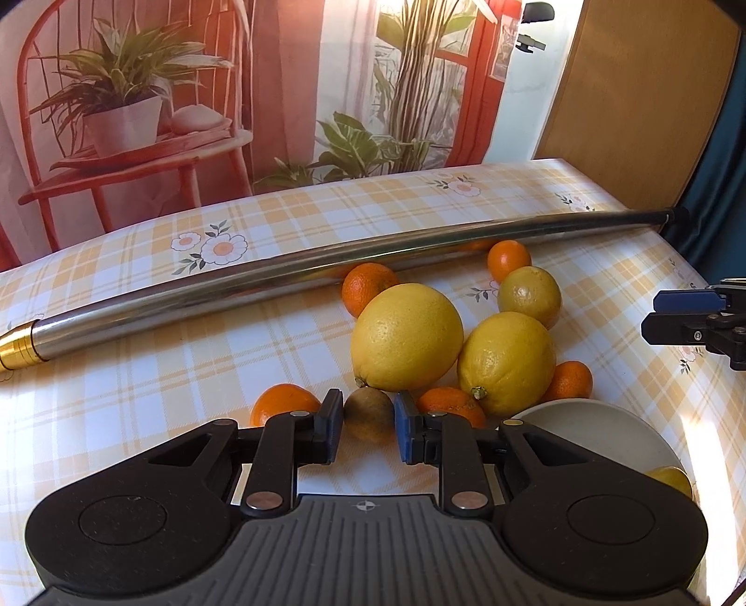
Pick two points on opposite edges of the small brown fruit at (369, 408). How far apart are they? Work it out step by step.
Physical size ≈ 2.4 cm
Edge pixels: (369, 387), (369, 442)
Size in pixels = 442 − 387 = 55 px
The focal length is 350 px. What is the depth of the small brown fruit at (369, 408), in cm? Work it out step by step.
Depth = focal length × physical size / size in pixels = 350 × 2.4 / 55 = 15.3 cm
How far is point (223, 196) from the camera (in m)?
0.577
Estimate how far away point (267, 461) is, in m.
0.075
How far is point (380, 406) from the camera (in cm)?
14.4
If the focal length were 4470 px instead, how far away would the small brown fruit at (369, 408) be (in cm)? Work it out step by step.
Depth = focal length × physical size / size in pixels = 4470 × 2.4 / 55 = 195.1 cm
